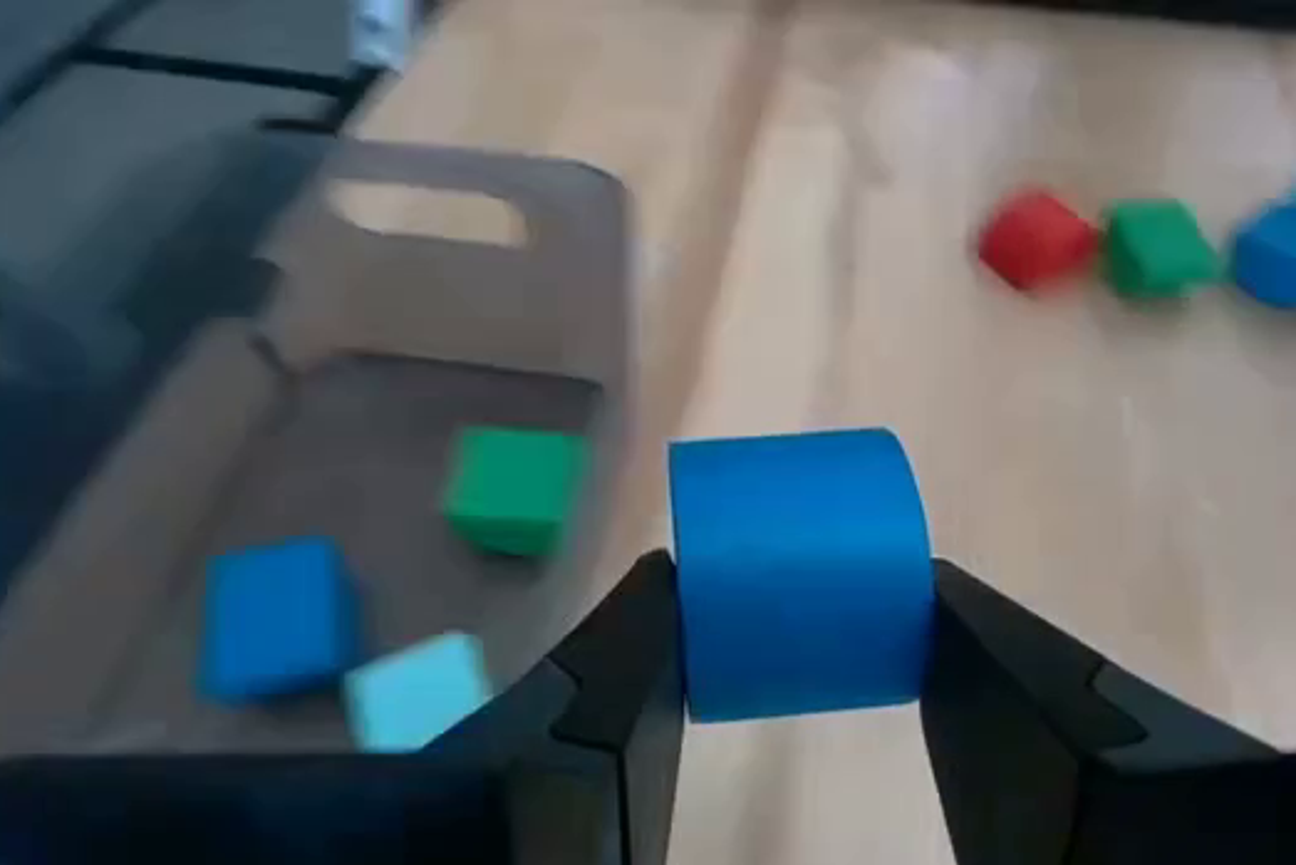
The blue block at pixel (278, 598) to the green cube at pixel (509, 494), how far?
A. 13.5 cm
B. 6.3 cm
B. 6.3 cm

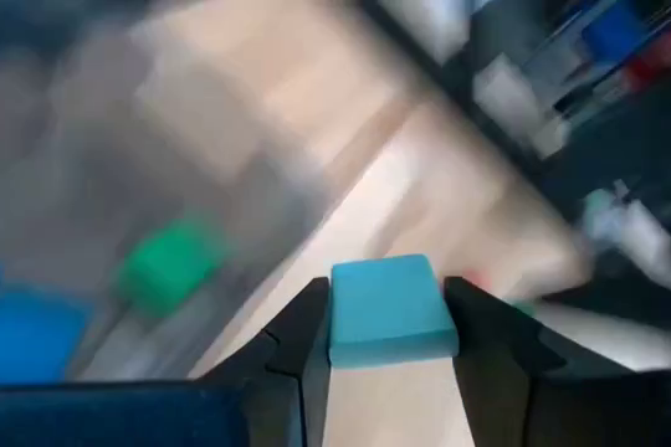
The blue block at pixel (394, 328) to the green block at pixel (157, 281), how far?
A. 14.1 cm
B. 29.7 cm
C. 62.7 cm
D. 132.1 cm
A. 14.1 cm

